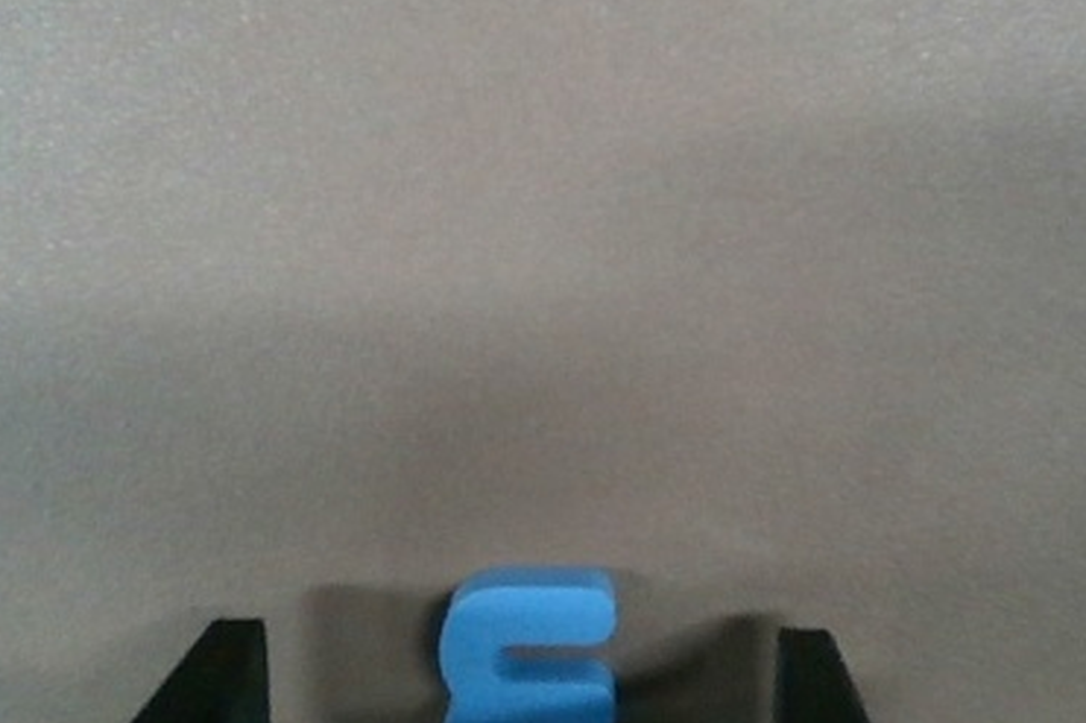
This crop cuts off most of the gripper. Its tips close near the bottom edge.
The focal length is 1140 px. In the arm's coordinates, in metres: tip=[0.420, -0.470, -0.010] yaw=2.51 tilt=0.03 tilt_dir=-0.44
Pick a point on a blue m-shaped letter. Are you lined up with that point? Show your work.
Blue m-shaped letter: at (528, 703)
Spot straight below the gripper: (520, 704)
Gap right in the picture ≈ 0.001 m
Gap up in the picture ≈ 0.005 m
Picture right, in the arm's axes = (cos(yaw), sin(yaw)) = (cos(2.51), sin(2.51)) = (-0.807, 0.590)
Picture up, in the arm's axes = (-sin(yaw), cos(yaw)) = (-0.590, -0.807)
Move = gap right × picture right + gap up × picture up = 0.001 × (-0.807, 0.590) + 0.005 × (-0.590, -0.807) = (-0.004, -0.003) m
New position = tip + move = (0.420, -0.470) + (-0.004, -0.003) = (0.416, -0.473) m
Length of the move = √((-0.004)² + (-0.003)²) = 0.005 m
Lined up (within 0.02 m)? 0.005 < 0.02, so yes
